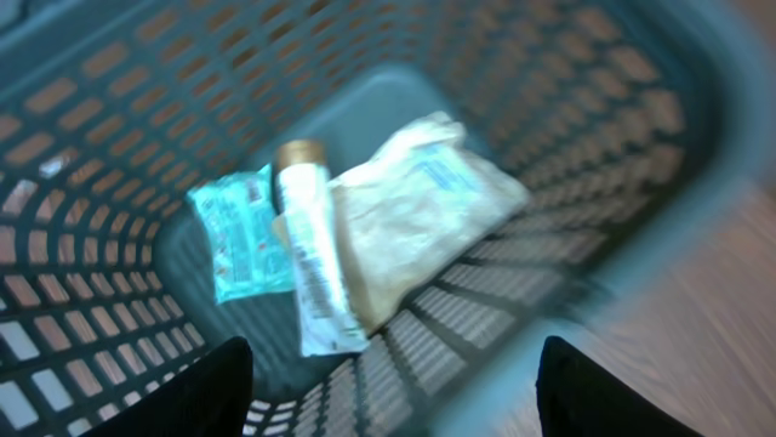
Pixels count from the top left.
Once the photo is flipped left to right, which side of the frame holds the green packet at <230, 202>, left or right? right
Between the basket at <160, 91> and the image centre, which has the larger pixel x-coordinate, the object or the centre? the centre
